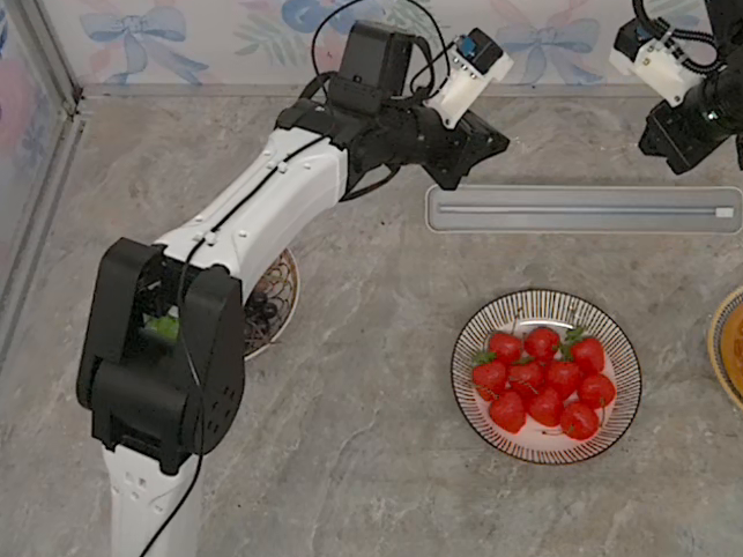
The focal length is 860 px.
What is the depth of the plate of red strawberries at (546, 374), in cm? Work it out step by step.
Edge pixels: (482, 311), (609, 438)
True size ≈ 19.2 cm
Apparent size = √((609 − 482)² + (438 − 311)²) = 180 px
Distance from the camera = focal length × true size ÷ apparent size = 860 × 19.2 ÷ 180 = 91.7 cm
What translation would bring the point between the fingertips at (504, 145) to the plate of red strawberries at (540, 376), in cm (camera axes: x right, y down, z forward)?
3.9, 24.7, 0.7
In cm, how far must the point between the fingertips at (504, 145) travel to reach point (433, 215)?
11.7
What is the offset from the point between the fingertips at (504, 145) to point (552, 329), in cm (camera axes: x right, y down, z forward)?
5.8, 20.5, 4.7
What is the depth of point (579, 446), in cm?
88.8
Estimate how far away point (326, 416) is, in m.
0.934
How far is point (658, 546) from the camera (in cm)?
84.8
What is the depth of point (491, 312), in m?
0.975
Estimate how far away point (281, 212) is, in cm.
61.9
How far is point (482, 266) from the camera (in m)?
1.056
